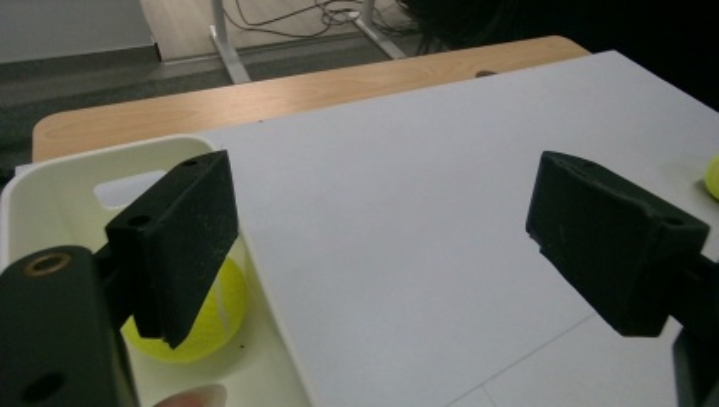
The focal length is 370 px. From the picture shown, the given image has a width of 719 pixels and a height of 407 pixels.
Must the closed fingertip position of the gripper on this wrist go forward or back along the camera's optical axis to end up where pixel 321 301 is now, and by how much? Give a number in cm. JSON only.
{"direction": "forward", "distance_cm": 15.1}

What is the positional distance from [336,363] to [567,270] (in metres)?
0.179

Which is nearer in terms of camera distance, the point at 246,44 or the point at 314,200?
the point at 314,200

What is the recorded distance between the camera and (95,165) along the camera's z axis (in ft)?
0.672

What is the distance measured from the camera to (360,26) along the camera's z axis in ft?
6.624

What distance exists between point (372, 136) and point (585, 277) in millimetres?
315

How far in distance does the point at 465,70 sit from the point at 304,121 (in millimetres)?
291

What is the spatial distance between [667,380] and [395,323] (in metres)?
0.192

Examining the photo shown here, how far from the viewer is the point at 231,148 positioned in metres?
0.346

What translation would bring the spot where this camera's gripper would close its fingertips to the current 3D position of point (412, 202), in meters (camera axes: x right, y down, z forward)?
(0.043, 0.004, 0.222)

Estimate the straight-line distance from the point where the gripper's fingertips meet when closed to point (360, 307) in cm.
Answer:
17.0

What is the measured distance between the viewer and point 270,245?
0.284 metres

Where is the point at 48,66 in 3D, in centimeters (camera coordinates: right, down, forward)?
(-119.7, -52.7, 140.6)

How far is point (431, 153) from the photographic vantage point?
1.238ft

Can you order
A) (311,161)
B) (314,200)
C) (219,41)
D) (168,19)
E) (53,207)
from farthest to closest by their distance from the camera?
(168,19), (219,41), (311,161), (314,200), (53,207)

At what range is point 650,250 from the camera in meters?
0.067

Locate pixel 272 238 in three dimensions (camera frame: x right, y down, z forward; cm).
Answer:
(-6.8, 2.7, 28.8)

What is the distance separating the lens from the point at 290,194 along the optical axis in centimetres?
31.8

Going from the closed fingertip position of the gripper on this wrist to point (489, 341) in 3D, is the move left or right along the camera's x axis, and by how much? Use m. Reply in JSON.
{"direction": "right", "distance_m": 0.085}

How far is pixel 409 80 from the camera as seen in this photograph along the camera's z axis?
0.507 m

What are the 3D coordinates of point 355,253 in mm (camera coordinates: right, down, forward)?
(-3, 39, 288)

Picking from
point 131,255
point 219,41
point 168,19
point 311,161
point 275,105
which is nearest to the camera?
point 131,255

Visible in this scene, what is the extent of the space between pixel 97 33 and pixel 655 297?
1.866 metres

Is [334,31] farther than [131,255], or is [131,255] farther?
[334,31]

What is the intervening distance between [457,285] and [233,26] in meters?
2.014

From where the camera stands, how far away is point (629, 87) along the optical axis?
538 millimetres
